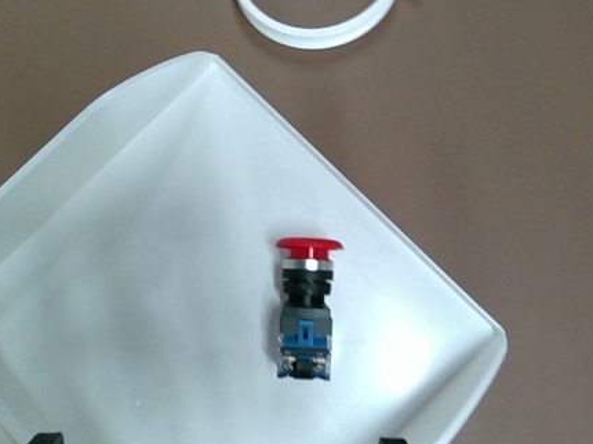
Prompt: What's the depth of the point at 131,288 in this frame?
Response: About 0.349 m

Prompt: is the point at 345,145 nearer to camera compared to the point at 219,407
(Y/N)
Response: N

Prompt: How far is the point at 345,145 located from the point at 59,403?
Response: About 0.308 m

